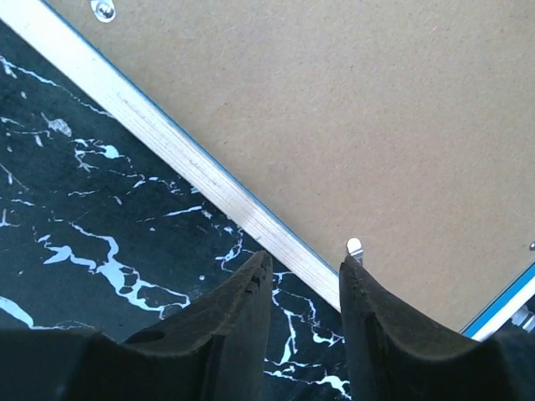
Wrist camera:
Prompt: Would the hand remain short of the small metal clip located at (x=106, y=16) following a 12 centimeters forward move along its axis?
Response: Nope

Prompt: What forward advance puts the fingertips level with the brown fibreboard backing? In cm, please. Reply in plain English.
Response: Counting only the direction the gripper points, the brown fibreboard backing is ahead of the jaw tips by 9.8 centimeters.

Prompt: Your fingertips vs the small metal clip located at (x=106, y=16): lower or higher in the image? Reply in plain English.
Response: The fingertips are lower in the image.

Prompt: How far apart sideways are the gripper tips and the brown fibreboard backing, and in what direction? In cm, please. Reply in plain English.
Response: Relative to the jaws, the side-to-side position of the brown fibreboard backing is 6.7 centimeters to the right.

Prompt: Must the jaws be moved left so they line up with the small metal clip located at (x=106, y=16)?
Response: Yep

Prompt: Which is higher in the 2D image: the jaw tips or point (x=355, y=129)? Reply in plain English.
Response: Point (x=355, y=129) is higher in the 2D image.

